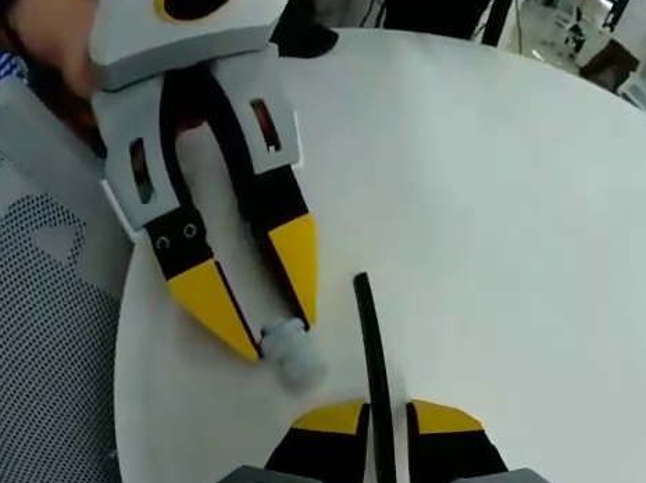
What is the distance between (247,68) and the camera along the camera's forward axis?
0.365ft

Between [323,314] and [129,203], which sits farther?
[323,314]

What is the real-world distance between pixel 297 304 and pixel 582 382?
0.547 ft

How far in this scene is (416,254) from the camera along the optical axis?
0.505 feet

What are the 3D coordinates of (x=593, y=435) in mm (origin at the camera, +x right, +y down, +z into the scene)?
(150, 112, 84)

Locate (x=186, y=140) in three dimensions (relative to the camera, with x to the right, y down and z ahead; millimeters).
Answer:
(-117, -84, 218)

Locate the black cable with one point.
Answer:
(373, 333)

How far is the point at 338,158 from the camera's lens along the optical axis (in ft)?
0.635

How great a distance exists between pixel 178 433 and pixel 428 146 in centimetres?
24.0

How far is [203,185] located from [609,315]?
0.292 m

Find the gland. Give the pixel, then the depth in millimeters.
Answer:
(289, 350), 125 millimeters

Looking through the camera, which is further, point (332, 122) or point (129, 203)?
point (332, 122)

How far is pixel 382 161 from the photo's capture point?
19.1 centimetres

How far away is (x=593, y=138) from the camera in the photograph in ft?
0.712

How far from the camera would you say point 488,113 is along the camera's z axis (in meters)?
0.224

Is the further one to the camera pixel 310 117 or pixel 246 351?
pixel 310 117

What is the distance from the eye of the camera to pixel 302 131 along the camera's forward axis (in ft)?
0.693

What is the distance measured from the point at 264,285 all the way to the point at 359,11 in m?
1.357

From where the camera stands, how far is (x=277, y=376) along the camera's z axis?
0.126 m
